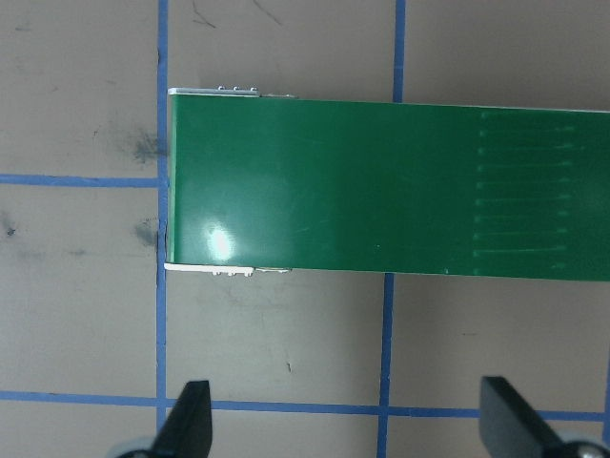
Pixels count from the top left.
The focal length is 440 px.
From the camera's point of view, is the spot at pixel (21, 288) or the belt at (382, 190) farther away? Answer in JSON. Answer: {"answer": "spot at pixel (21, 288)"}
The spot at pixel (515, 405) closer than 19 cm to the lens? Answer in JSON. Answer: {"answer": true}
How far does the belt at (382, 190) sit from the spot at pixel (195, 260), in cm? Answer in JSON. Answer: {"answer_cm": 17.8}
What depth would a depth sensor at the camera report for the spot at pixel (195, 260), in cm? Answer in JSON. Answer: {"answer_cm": 39.6}
